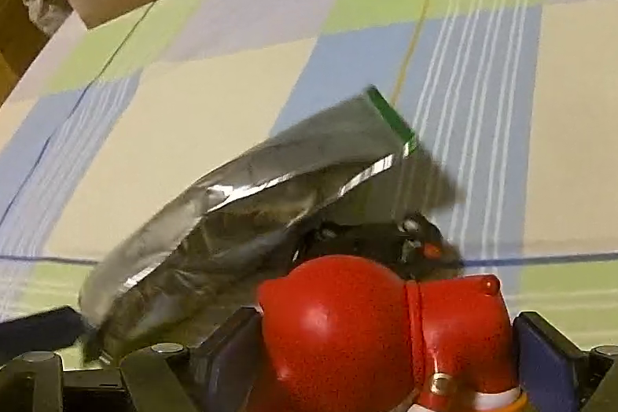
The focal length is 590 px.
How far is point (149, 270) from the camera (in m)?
0.226
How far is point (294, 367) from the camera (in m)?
0.121
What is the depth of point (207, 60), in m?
0.410
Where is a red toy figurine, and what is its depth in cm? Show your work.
Pixel: (352, 338)
Edge pixels: (262, 333), (514, 363)
Apparent size = √((514 - 262)² + (363 - 333)²) = 254 px
Real size ≈ 5.7 cm
Distance from the camera = focal length × real size / apparent size = 590 × 5.7 / 254 = 13.2 cm
